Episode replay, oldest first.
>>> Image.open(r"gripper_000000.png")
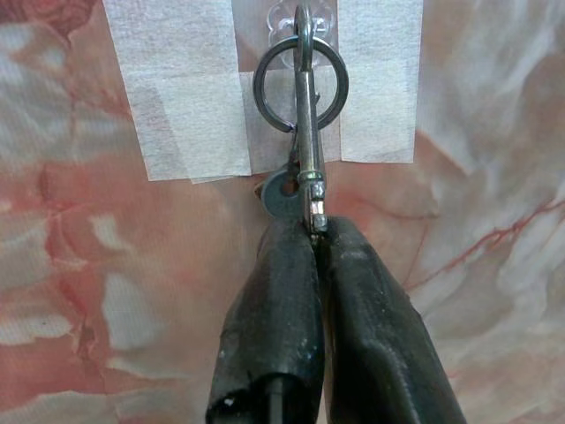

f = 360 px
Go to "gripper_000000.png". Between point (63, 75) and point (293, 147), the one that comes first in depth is point (63, 75).
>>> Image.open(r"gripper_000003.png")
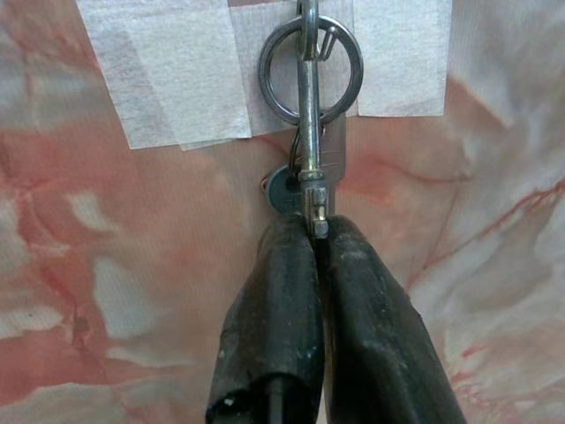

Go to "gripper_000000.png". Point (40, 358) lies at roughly 0.132 m from the camera.
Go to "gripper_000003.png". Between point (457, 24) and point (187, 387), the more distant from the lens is point (187, 387).
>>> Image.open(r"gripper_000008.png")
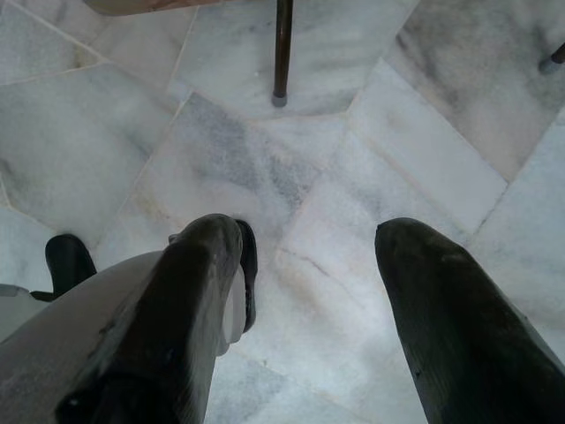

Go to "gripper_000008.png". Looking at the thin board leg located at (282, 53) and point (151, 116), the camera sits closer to the thin board leg located at (282, 53).
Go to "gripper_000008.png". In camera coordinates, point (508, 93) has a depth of 0.631 m.
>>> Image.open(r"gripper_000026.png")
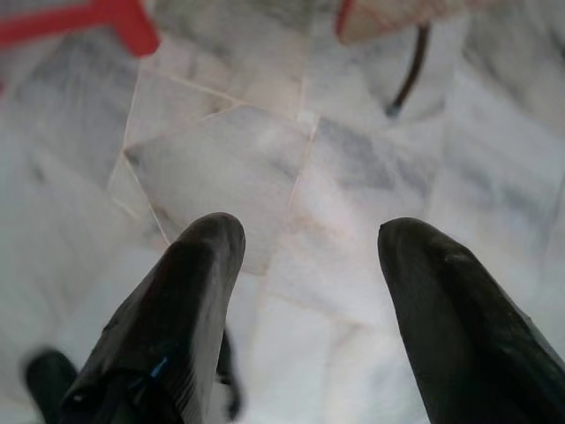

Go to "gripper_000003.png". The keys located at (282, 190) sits 0.116 m from the camera.
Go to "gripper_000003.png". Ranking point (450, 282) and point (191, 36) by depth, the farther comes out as point (450, 282).
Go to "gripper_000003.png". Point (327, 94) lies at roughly 0.108 m from the camera.
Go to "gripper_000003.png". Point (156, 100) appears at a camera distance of 0.095 m.
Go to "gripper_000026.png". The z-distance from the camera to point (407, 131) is 0.748 m.
